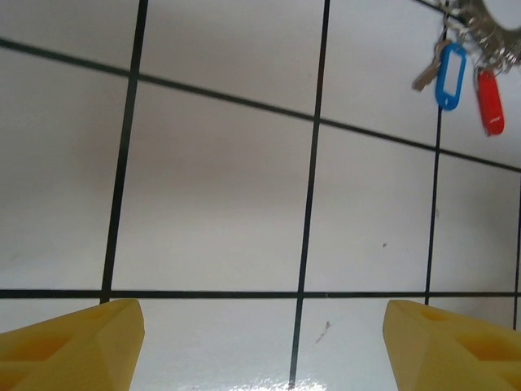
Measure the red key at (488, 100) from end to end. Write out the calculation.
True size ~ 5.0 cm
Opposite edges: (483, 70), (495, 135)
Size in pixels = sqrt((495 - 483)**2 + (135 - 70)**2) = 66 px
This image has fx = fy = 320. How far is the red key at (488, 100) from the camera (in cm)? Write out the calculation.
Distance = focal length * true size / size in pixels = 320 * 5.0 / 66 = 24.2 cm
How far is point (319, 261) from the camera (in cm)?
18.6
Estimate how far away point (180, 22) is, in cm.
15.7
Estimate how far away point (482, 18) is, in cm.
24.0
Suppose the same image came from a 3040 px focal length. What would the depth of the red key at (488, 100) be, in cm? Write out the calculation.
Distance = focal length * true size / size in pixels = 3040 * 5.0 / 66 = 230.3 cm
